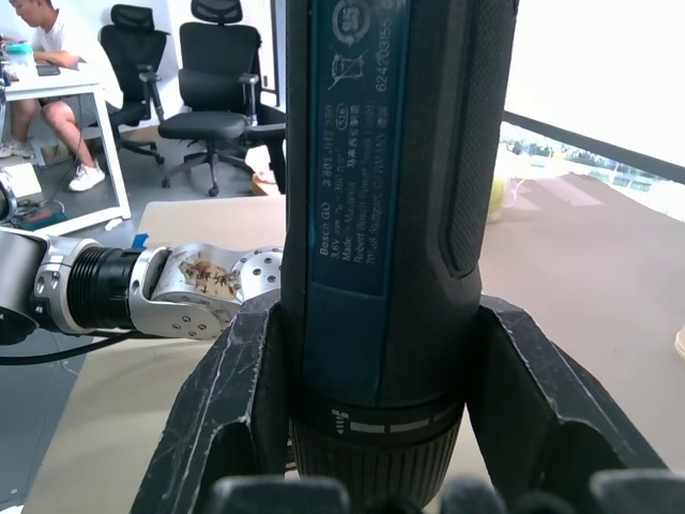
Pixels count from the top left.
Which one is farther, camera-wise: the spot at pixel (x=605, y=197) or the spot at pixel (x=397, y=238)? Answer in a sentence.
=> As for the spot at pixel (x=605, y=197) and the spot at pixel (x=397, y=238), the farther away is the spot at pixel (x=605, y=197).
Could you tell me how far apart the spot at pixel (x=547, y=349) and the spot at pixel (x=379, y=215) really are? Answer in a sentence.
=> Measured point to point, the spot at pixel (x=547, y=349) and the spot at pixel (x=379, y=215) are 35 mm apart.
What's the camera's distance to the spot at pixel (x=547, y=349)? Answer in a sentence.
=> The distance between the lens and the spot at pixel (x=547, y=349) is 67 mm.
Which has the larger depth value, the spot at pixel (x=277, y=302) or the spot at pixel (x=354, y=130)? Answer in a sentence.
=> Checking the spot at pixel (x=277, y=302) against the spot at pixel (x=354, y=130), the farther from the camera turns out to be the spot at pixel (x=277, y=302).
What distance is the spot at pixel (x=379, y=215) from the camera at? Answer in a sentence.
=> The camera's distance to the spot at pixel (x=379, y=215) comes out to 63 mm.
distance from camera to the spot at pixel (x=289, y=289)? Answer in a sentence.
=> The spot at pixel (x=289, y=289) appears at a camera distance of 75 mm.
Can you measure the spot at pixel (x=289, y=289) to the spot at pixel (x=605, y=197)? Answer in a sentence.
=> Measured in 3D, the distance from the spot at pixel (x=289, y=289) to the spot at pixel (x=605, y=197) is 872 mm.
